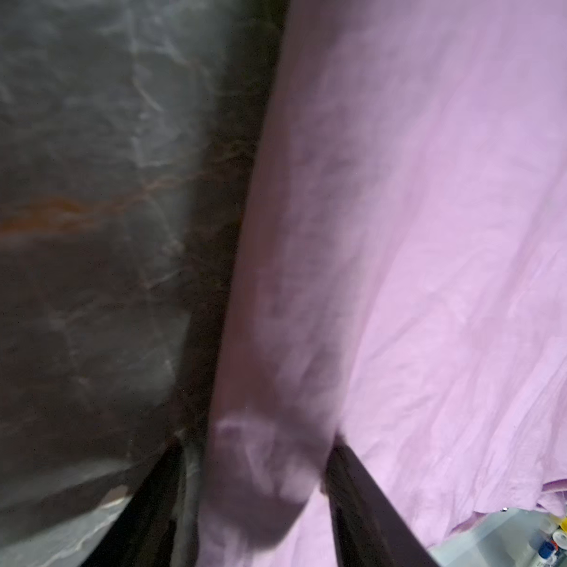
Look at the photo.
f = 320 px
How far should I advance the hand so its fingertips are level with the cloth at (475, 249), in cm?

About 1.5cm.

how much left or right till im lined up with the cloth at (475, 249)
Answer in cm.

5.7cm right.

